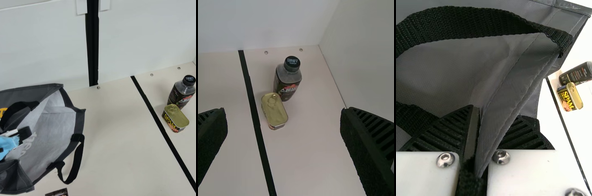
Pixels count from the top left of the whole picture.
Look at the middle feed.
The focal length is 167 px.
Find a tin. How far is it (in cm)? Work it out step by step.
Pixel: (274, 111)
Endpoints: (267, 93), (280, 127)
Apparent size = sqrt((280 - 267)^2 + (127 - 93)^2) = 36 px
True size ≈ 10.7 cm
Distance = focal length * true size / apparent size = 167 * 10.7 / 36 = 49.6 cm
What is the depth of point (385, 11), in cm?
38.6
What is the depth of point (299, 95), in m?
0.570
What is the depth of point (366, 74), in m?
0.480
